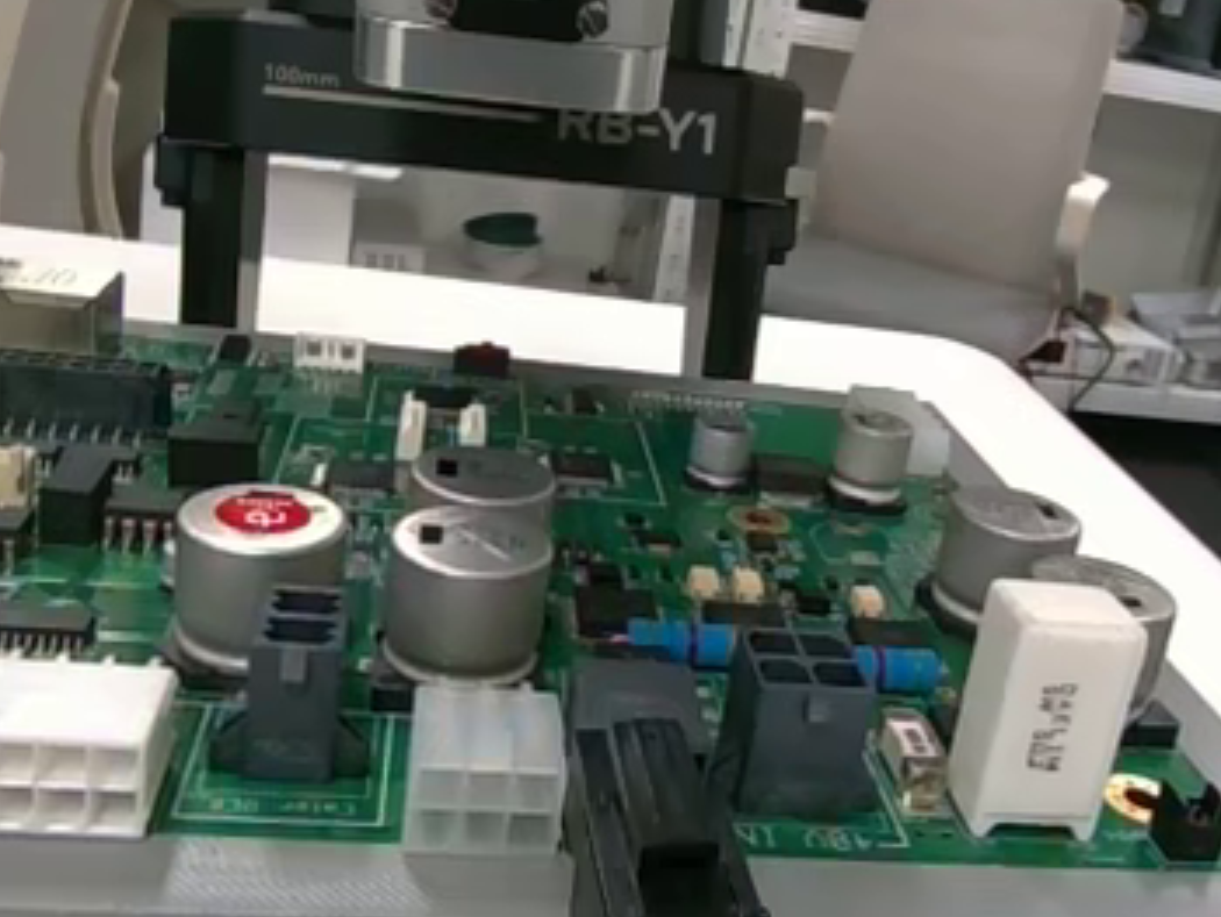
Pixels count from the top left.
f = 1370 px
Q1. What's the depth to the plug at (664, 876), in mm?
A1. about 109 mm

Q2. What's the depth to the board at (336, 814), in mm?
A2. about 128 mm

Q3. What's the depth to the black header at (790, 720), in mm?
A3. about 135 mm

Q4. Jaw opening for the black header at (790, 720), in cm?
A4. about 1.6 cm

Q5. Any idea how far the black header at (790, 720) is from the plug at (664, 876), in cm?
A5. about 2.9 cm

